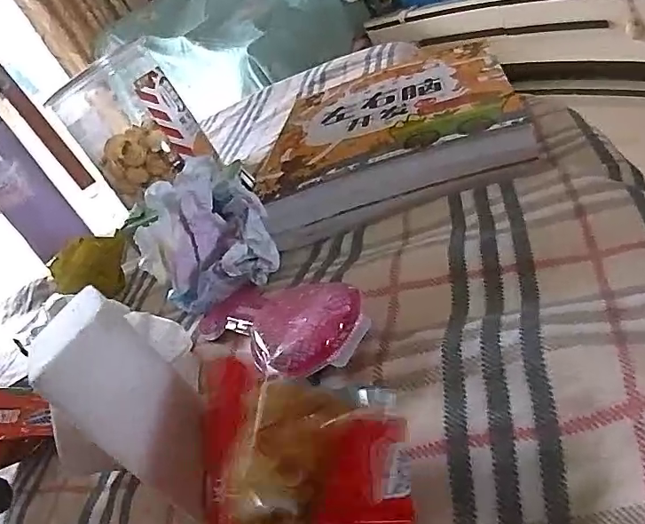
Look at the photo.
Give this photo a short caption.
Assorted items on plaid cloth

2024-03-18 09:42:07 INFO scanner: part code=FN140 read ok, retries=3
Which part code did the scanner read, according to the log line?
FN140

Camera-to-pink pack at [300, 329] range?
196 mm

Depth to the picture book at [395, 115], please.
325 mm

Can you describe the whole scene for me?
A mix of everyday items is spread over a plaid cloth, including a thick book with an orange cover and Chinese writing, a clear jar of brown food, and a red snack packet. There is also a plain white box, a pink item in clear wrapping, and a crumpled bluish-purple bundle. A pale green translucent plastic bag is in the background.

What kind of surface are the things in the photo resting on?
They are resting on a beige plaid cloth with dark and red stripes.

